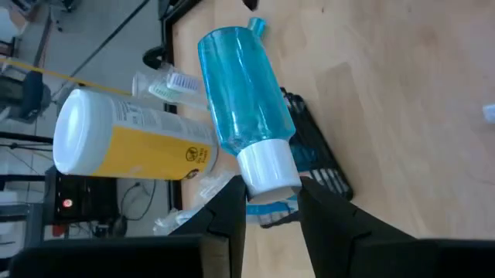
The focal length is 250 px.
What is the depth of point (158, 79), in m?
0.233
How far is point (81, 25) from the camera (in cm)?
343.7
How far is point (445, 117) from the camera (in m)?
0.252
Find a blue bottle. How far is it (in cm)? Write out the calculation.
Position in the image: (250, 111)
Edges: (216, 125), (284, 102)
Size in pixels = sqrt((284 - 216)^2 + (125 - 102)^2) = 72 px
Physical size ≈ 3.2 cm
Distance from the camera = focal length * physical size / size in pixels = 250 * 3.2 / 72 = 11.1 cm
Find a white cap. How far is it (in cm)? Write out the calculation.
Position in the image: (265, 159)
Edges: (260, 142), (277, 200)
Size in pixels = sqrt((277 - 260)^2 + (200 - 142)^2) = 60 px
Physical size ≈ 2.4 cm
Distance from the camera = focal length * physical size / size in pixels = 250 * 2.4 / 60 = 10.0 cm
